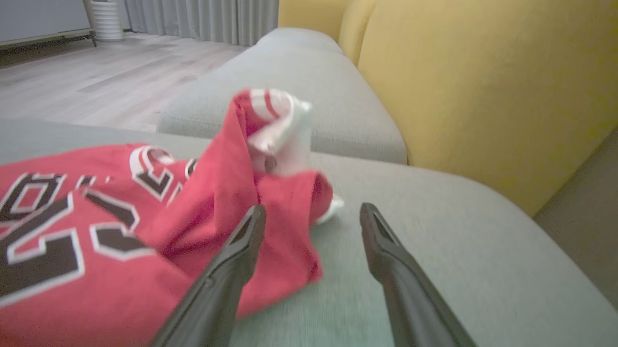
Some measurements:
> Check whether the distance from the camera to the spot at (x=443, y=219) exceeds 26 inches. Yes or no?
No.
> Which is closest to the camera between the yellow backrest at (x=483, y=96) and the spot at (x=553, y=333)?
The spot at (x=553, y=333).
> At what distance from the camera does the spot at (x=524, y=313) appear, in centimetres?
~19 centimetres.
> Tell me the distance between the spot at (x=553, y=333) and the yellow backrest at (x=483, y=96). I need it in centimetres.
~36 centimetres.
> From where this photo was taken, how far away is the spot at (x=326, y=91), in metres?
~0.64 metres.
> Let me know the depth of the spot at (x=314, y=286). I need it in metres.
~0.17 metres.
